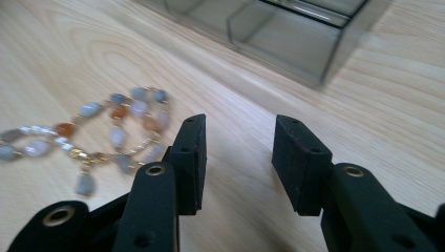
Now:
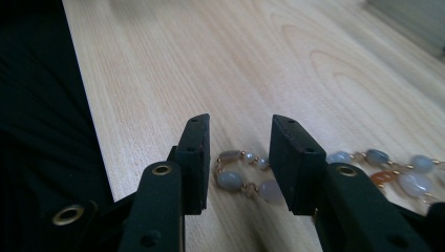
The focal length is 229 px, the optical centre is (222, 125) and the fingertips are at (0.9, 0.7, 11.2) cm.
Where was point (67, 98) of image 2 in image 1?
out of view
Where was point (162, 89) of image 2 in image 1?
out of view
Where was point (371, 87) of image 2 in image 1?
[128, 54]
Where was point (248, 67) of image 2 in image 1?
[38, 69]
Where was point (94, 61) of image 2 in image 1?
out of view
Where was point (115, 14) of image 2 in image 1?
out of view
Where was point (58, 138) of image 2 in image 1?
out of view
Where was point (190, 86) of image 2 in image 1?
out of view
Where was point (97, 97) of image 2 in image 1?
out of view
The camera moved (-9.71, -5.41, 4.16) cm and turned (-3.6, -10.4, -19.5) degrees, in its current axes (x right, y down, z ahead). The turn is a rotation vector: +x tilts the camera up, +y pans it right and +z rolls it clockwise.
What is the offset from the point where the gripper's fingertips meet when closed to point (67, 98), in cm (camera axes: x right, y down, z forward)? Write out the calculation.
Same point in image 1: out of view, so can't triangulate
Depth by eye ≈ 15.6 cm
Right of the camera = (x − centre x) × depth ÷ focal length = (67 − 222) × 15.6 ÷ 229 = -10.6 cm
Down from the camera = (y − centre y) × depth ÷ focal length = (98 − 125) × 15.6 ÷ 229 = -1.8 cm
Offset = (right, down, depth) − fingertips = (-10.6, -1.8, 15.6) − (0.9, 0.7, 11.2) = (-11.5, -2.5, 4.4) cm
Between the fingers? no
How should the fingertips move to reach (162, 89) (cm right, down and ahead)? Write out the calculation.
Same point in image 1: out of view, so can't triangulate
Depth by eye ≈ 14.0 cm
Right of the camera = (x − centre x) × depth ÷ focal length = (162 − 222) × 14.0 ÷ 229 = -3.7 cm
Down from the camera = (y − centre y) × depth ÷ focal length = (89 − 125) × 14.0 ÷ 229 = -2.2 cm
Offset = (right, down, depth) − fingertips = (-3.7, -2.2, 14.0) − (0.9, 0.7, 11.2) = (-4.6, -2.9, 2.8) cm
Between the fingers? no
